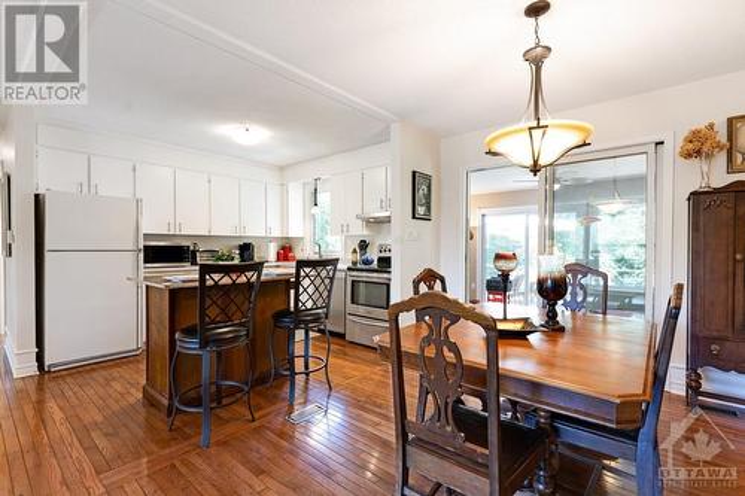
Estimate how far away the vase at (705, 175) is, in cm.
278.7
